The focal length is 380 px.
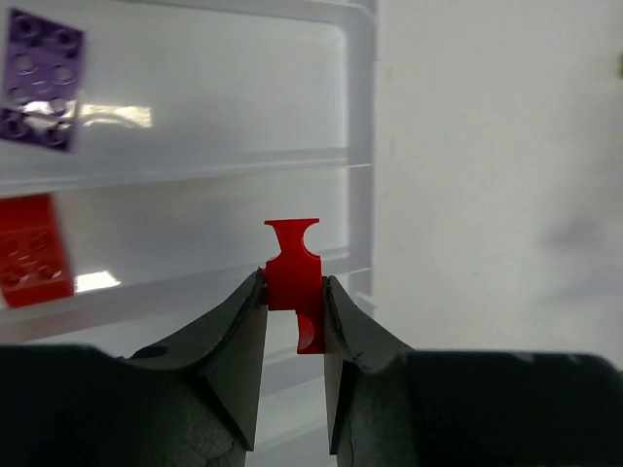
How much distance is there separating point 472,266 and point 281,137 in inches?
10.21

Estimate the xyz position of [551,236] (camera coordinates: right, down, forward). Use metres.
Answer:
(0.299, 0.001, 0.468)

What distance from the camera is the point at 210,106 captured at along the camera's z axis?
9.74 inches

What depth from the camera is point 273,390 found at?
1.041 ft

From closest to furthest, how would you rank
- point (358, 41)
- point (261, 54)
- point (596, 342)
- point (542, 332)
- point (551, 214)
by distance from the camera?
point (261, 54) < point (358, 41) < point (551, 214) < point (542, 332) < point (596, 342)

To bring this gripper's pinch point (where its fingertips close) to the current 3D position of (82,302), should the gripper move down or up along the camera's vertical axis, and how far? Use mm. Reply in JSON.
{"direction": "down", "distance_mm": 24}

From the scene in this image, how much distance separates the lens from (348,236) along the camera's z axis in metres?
0.323

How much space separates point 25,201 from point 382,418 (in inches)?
9.12

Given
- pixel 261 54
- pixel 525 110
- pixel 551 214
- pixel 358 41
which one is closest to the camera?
pixel 261 54

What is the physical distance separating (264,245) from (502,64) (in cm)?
29.2

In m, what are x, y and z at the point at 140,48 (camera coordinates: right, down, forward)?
(-0.100, -0.111, 0.222)

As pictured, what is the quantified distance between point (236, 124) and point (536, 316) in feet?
1.498

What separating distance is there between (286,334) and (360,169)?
0.485 feet

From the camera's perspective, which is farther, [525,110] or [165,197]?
[525,110]

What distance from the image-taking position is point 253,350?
11.1 centimetres

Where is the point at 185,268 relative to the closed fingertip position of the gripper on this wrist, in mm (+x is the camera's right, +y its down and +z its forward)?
(-80, 4, 112)

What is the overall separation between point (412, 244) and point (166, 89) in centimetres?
24.5

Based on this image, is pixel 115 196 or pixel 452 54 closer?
pixel 115 196

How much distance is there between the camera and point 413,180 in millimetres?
344

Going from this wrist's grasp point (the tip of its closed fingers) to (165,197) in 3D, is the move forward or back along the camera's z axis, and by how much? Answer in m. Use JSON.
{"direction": "forward", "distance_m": 0.097}

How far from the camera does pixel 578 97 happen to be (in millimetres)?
433

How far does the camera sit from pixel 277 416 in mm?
327

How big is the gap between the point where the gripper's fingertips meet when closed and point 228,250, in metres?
0.135

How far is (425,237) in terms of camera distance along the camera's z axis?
1.206ft

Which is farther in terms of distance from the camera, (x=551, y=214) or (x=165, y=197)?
(x=551, y=214)

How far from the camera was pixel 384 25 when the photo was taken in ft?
0.973

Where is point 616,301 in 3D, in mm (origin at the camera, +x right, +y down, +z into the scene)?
(483, 103, 593)
